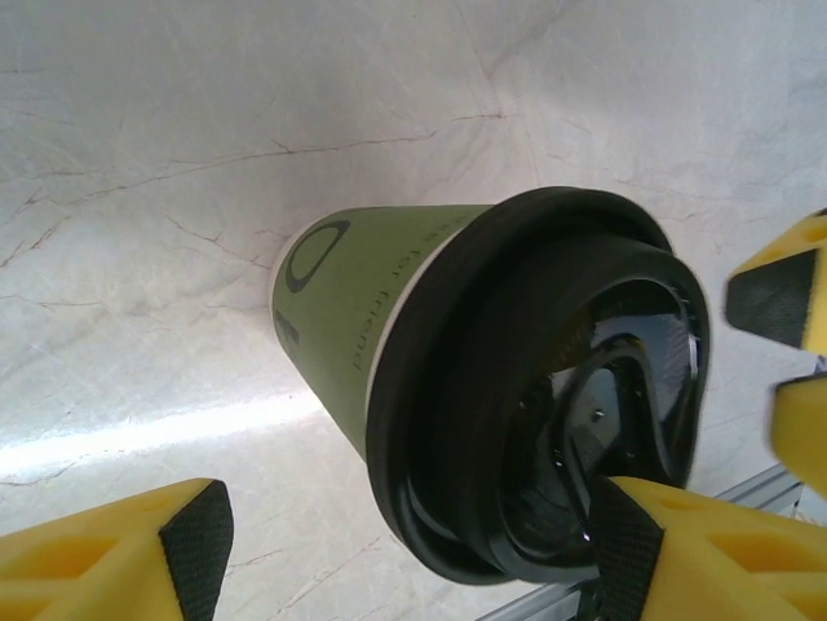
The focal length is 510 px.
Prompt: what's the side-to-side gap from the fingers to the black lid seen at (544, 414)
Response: right: 1.0 inches

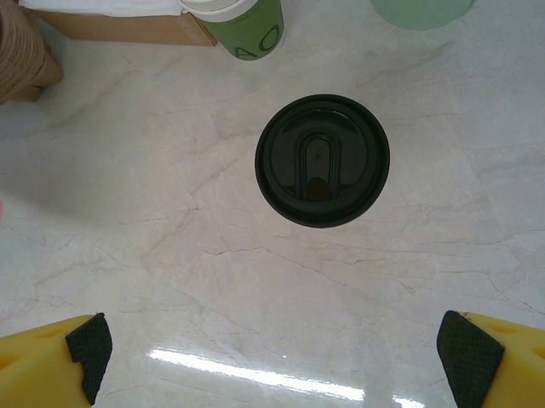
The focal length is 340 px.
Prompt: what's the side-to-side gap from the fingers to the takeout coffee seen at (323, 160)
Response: right: 1.3 inches

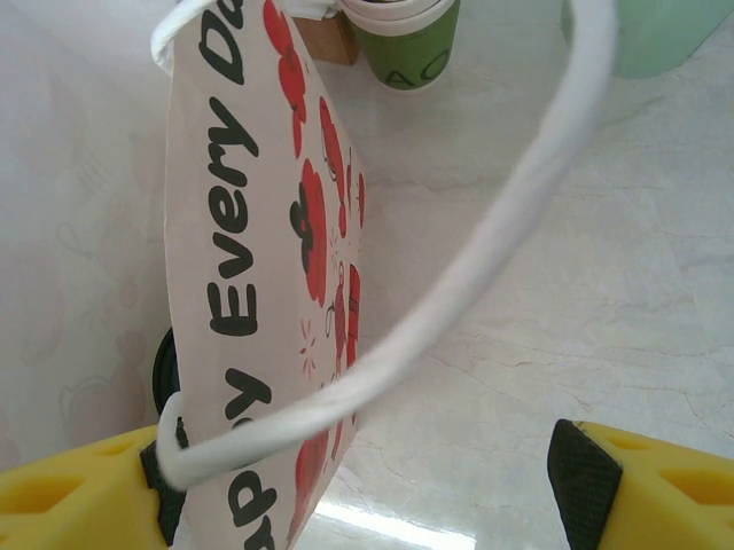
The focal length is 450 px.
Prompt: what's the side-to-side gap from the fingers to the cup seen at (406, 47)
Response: right: 1.0 inches

